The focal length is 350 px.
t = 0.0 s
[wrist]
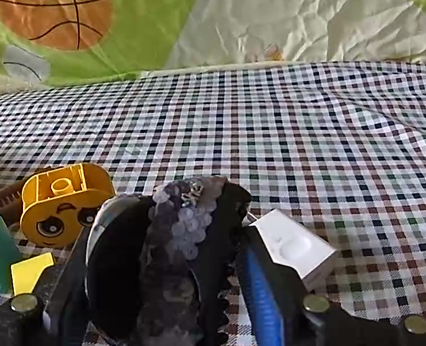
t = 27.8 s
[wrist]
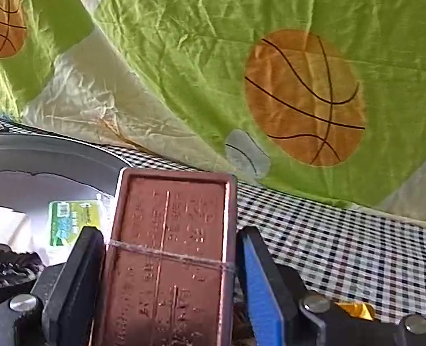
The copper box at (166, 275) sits 0.105 m from the camera.
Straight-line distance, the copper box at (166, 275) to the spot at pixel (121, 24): 0.423 m.
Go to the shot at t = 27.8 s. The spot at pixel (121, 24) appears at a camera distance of 0.441 m.
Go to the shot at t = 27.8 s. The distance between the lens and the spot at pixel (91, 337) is 0.093 m.
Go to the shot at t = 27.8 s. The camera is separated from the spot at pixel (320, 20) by 0.357 m.
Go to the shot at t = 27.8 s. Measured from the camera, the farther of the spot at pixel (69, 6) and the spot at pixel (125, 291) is the spot at pixel (69, 6).
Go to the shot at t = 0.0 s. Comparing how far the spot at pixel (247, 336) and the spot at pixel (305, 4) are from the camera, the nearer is the spot at pixel (247, 336).
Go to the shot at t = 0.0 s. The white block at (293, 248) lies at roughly 0.179 m from the camera.
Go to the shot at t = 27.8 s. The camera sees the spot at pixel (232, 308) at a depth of 0.102 m.
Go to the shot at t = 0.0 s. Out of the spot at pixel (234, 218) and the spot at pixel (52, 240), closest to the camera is the spot at pixel (234, 218).
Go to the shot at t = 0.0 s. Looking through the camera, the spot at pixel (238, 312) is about 0.172 m away.
